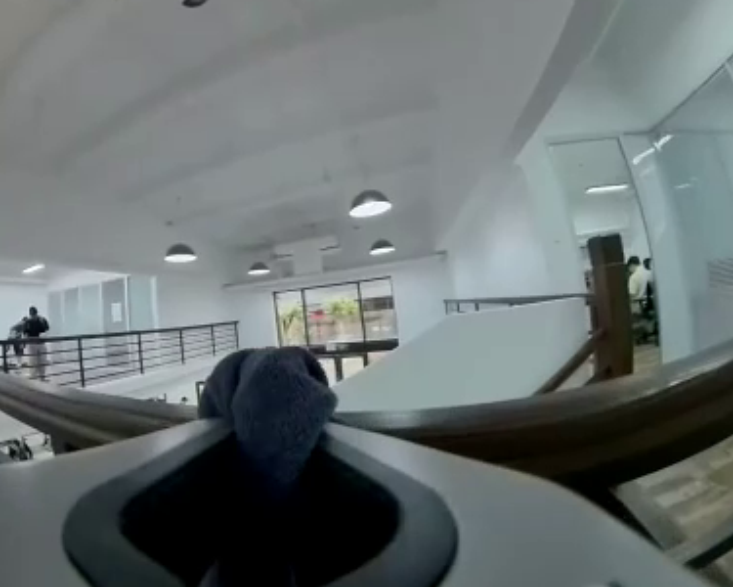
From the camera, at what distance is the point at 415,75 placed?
303.1cm

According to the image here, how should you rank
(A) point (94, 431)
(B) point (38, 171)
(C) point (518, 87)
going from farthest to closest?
(B) point (38, 171)
(C) point (518, 87)
(A) point (94, 431)

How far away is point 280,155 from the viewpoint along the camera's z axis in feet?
13.138

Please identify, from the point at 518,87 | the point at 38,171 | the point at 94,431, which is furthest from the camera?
the point at 38,171

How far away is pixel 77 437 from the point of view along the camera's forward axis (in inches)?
8.90

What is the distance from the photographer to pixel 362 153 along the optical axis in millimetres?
4453

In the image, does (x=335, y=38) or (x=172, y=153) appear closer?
(x=335, y=38)

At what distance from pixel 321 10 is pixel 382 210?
2238 mm

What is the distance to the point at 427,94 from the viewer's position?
11.123 feet

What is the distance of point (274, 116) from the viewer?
3.179m

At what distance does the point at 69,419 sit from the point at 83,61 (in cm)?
336.9

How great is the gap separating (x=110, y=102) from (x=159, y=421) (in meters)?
3.768

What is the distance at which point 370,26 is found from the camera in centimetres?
228.4

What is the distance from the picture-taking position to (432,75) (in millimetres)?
3067

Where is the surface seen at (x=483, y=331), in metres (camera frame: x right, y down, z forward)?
(0.624, 0.199, 1.618)

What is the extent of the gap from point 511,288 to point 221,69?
153.58 inches

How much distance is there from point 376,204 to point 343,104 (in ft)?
4.302

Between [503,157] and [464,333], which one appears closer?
[464,333]

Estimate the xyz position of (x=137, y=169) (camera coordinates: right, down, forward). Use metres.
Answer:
(-3.246, -1.877, 3.257)

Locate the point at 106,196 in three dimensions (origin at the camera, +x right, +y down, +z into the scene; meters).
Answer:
(-4.257, -1.672, 3.549)

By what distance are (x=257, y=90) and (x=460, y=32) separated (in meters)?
2.115

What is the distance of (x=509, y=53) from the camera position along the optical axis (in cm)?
155.1

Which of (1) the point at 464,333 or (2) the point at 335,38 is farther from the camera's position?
(2) the point at 335,38
